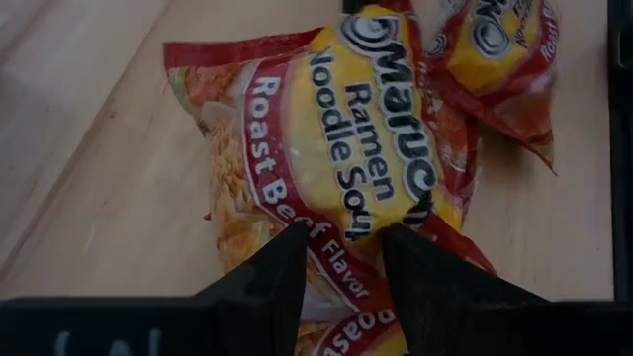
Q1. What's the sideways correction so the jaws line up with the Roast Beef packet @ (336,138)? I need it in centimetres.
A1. 0.5cm to the left

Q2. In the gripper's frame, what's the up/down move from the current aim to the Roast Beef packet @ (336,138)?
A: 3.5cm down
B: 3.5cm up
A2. B

